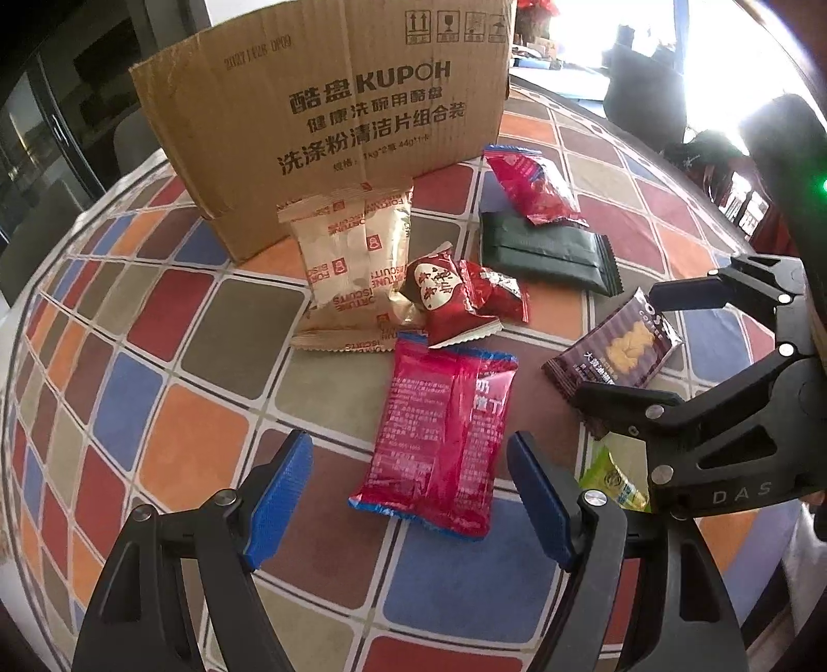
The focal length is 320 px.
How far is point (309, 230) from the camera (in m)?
0.131
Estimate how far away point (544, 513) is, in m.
0.076
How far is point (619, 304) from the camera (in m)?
0.157
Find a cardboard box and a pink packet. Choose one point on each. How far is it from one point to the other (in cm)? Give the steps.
Cardboard box: at (331, 119), depth ≈ 13.7 cm
Pink packet: at (444, 434), depth ≈ 11.8 cm
Offset across the image ≈ 16.9 cm
Depth offset = 13.7 − 11.8 = 1.9 cm
Distance = √(offset across the image² + depth offset²) = √(16.9² + 1.9²) = 17.0 cm
